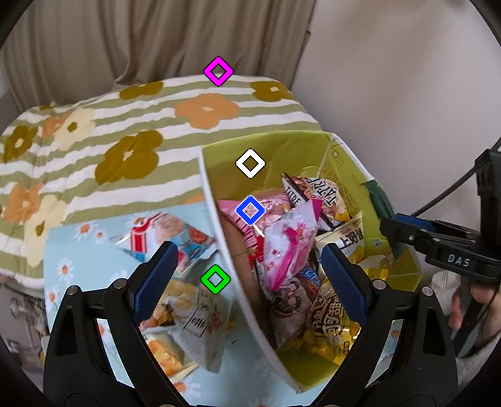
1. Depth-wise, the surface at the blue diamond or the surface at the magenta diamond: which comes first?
The surface at the blue diamond.
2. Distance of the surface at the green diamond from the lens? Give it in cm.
27.1 centimeters.
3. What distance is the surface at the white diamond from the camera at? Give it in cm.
29.6 centimeters.
